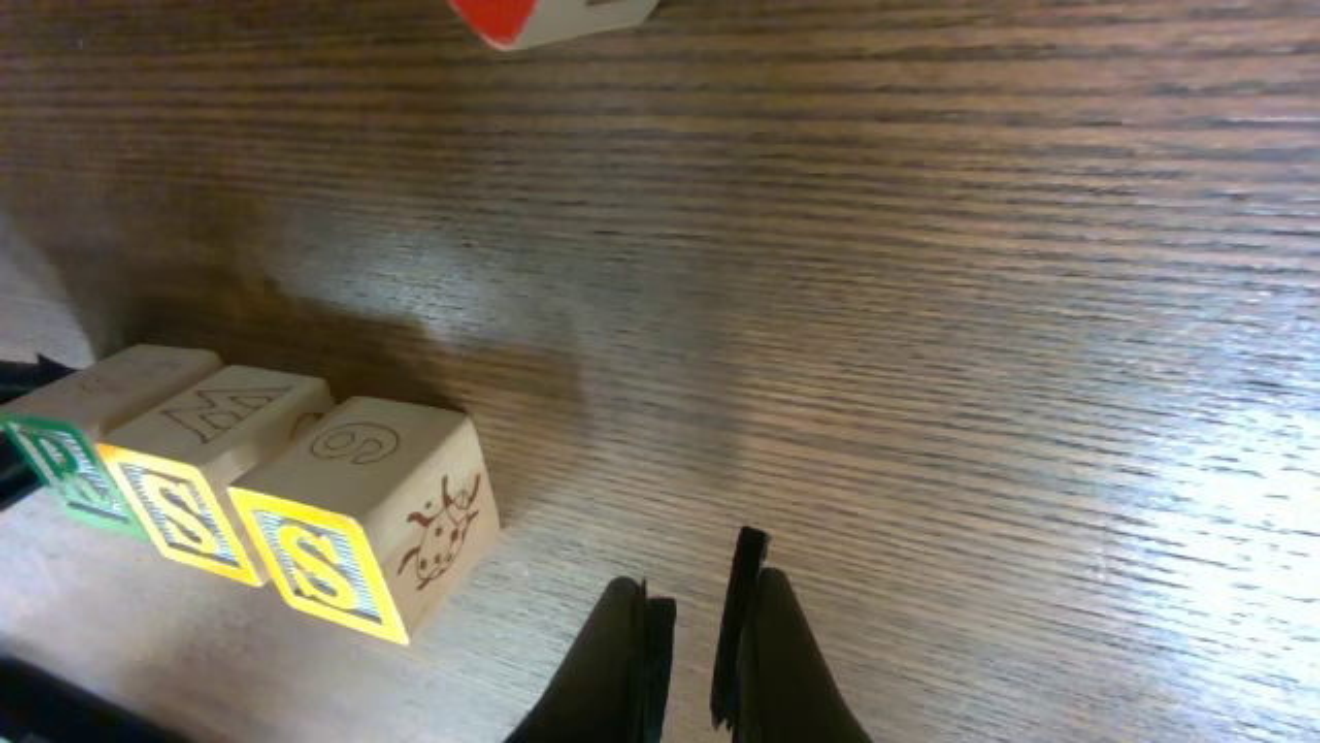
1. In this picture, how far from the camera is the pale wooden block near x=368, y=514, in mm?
Around 105 millimetres.
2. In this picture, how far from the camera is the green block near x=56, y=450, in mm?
Around 133 millimetres.
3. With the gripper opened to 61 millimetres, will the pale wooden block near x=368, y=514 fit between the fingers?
Yes
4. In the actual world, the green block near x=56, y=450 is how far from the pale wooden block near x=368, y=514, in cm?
Estimated: 8.0 centimetres.
